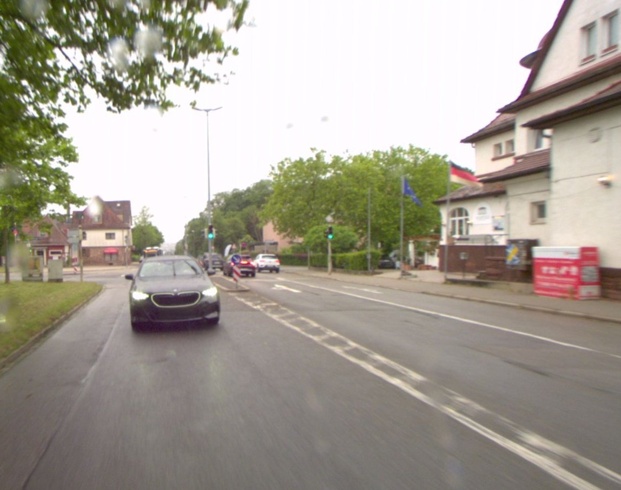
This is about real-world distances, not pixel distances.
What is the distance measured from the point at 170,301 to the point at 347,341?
3708 mm

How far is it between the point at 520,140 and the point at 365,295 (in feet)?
44.5

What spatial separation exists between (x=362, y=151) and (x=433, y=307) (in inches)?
1520

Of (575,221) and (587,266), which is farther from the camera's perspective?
(575,221)

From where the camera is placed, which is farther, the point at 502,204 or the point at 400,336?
the point at 502,204

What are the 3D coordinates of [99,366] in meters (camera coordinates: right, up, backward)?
(-3.21, -1.86, -6.91)

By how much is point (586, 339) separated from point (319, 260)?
32987 mm

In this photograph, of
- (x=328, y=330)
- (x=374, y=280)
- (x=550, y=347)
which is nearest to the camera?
(x=550, y=347)

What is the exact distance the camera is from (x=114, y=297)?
17.9 meters

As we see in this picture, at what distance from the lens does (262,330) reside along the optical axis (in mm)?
10117

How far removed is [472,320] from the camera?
12.5 m

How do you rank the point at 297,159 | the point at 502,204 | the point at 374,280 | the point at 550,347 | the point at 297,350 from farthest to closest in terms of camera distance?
1. the point at 297,159
2. the point at 502,204
3. the point at 374,280
4. the point at 550,347
5. the point at 297,350

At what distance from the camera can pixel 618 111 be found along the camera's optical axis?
51.6 ft

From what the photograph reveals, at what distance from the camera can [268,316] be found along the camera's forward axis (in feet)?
39.5

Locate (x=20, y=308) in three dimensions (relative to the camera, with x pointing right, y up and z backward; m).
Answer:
(-8.07, -1.79, -12.10)

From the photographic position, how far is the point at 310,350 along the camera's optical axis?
802 cm

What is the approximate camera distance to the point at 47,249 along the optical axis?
204ft

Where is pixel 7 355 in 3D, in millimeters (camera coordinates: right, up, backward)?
(-4798, -1778, -6826)

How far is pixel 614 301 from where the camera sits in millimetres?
15790

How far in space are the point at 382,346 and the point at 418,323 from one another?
3114 mm

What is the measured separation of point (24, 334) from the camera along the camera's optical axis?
27.7 feet

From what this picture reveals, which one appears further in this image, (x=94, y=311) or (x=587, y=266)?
(x=587, y=266)

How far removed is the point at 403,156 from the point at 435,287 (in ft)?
105
